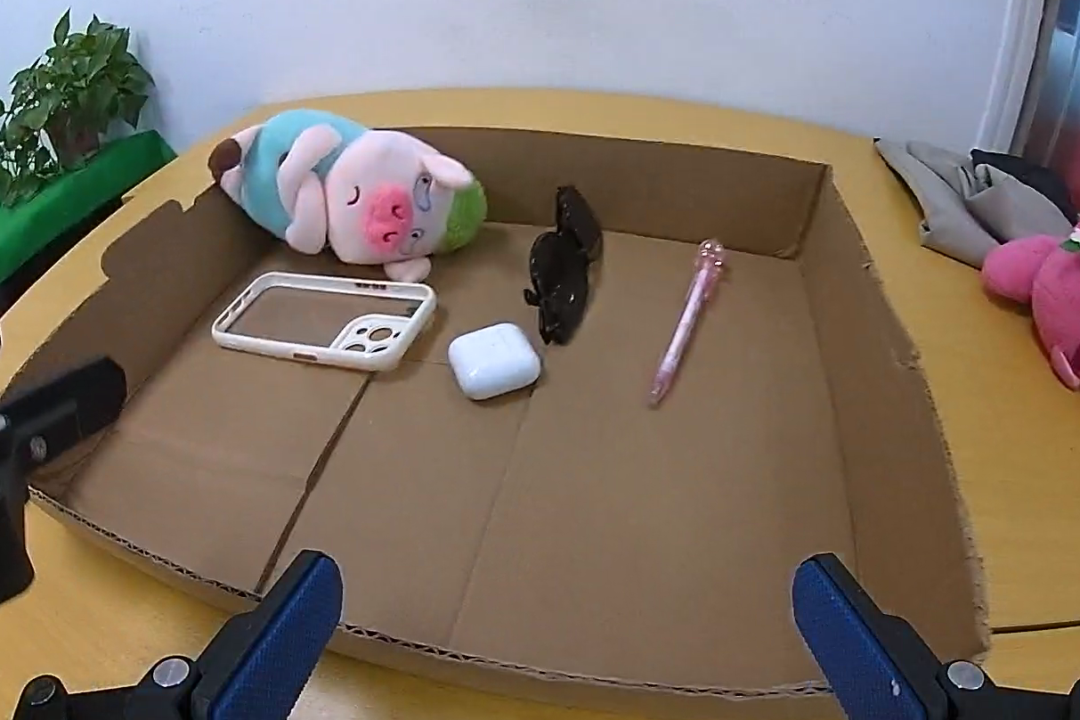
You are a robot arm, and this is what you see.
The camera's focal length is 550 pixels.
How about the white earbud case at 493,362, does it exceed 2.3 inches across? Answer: Nope.
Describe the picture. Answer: A shallow cardboard box on a yellowish table holds a plush pig, a phone case, a white earbud case, dark sunglasses and a pink pen, with gripper jaws at the near edge.
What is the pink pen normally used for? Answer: Writing
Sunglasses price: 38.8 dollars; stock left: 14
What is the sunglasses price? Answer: 38.8 dollars
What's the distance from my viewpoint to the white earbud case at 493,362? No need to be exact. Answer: 11 inches.
